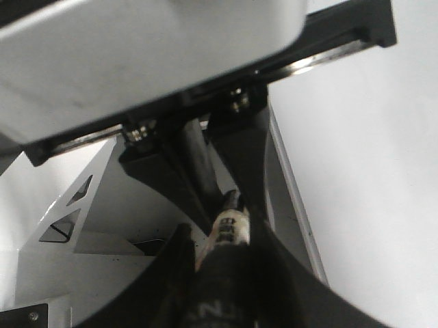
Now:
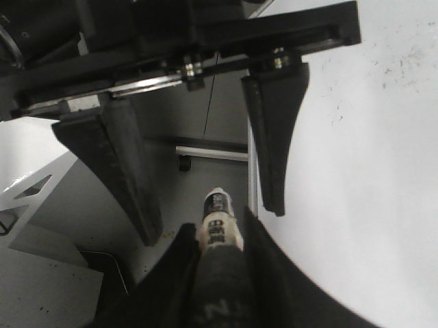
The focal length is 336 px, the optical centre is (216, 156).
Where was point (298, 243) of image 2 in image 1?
[334, 174]
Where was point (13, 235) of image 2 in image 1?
[74, 241]
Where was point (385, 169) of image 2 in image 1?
[401, 80]
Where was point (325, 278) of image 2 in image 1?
[368, 197]
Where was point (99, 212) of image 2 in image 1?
[139, 205]
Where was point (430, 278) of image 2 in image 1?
out of view
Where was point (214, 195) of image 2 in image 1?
moved
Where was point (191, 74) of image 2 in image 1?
moved
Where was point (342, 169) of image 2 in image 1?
[359, 93]
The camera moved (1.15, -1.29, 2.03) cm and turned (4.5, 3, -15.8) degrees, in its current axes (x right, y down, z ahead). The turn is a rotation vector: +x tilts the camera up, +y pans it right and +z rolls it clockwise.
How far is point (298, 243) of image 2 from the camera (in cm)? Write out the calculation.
Same point in image 1: (334, 174)
Lens distortion: small
Without the rotation = (334, 174) rotated by (-4.5, -3, 15.8) degrees = (303, 229)
Parallax in y = 229 - 243 = -14 px
Pixels from centre = 229 - 156 = 73 px
Depth = (focal length · move down - pixels from centre · move ahead) / parallax = (336 · (-1.29) - 73 · 2.03) / (-14) = (-433.44 - 148.19) / (-14) = -581.63 / (-14) = 41.5 cm
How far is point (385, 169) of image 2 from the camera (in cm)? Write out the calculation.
Same point in image 1: (401, 80)
Lens distortion: small
Without the rotation = (401, 80) rotated by (-4.5, -3, 15.8) degrees = (387, 157)
Parallax in y = 157 - 169 = -12 px
Pixels from centre = 157 - 156 = 1 px
Depth = (focal length · move down - pixels from centre · move ahead) / parallax = (336 · (-1.29) - 1 · 2.03) / (-12) = (-433.44 - 2.03) / (-12) = -435.47 / (-12) = 36.3 cm
